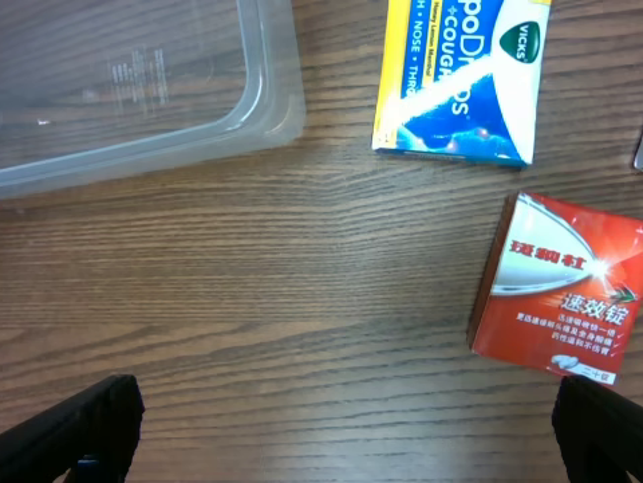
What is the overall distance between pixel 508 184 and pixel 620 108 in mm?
69

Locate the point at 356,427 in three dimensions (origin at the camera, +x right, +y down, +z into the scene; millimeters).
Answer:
(23, 118, 276)

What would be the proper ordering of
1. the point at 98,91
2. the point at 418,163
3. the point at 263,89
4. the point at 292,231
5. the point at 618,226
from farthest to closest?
the point at 98,91 > the point at 292,231 > the point at 418,163 > the point at 618,226 > the point at 263,89

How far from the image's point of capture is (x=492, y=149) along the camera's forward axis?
0.213 meters

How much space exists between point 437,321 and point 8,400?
1.089ft

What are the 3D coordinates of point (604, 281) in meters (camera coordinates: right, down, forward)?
(0.138, 0.019, 0.204)

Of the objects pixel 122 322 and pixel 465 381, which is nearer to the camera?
pixel 465 381

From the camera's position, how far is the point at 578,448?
0.273 feet

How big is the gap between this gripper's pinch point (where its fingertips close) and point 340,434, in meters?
0.205

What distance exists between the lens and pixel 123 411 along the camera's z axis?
0.092 meters

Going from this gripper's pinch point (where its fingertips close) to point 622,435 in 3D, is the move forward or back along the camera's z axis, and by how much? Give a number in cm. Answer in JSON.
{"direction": "back", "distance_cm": 2.6}

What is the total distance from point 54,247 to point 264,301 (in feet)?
0.542

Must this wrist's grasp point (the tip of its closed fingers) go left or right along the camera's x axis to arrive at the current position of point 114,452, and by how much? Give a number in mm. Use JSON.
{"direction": "left", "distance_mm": 46}

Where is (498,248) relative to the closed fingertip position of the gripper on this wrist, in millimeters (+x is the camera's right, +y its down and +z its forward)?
(88, -31, 127)

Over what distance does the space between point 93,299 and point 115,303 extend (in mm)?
19

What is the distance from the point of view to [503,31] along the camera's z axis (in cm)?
20.6

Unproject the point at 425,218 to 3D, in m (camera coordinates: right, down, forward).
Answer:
(0.061, -0.014, 0.254)

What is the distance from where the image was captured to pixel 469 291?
0.251 metres

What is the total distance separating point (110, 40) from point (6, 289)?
0.657 feet

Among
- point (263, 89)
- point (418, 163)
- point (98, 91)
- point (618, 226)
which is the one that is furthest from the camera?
point (98, 91)

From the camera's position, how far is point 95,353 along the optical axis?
0.321 metres

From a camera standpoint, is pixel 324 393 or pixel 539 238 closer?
pixel 539 238

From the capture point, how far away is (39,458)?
0.068 meters

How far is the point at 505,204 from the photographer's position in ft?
0.776

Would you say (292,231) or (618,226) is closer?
(618,226)

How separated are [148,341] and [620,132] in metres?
0.321

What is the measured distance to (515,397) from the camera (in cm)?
24.9
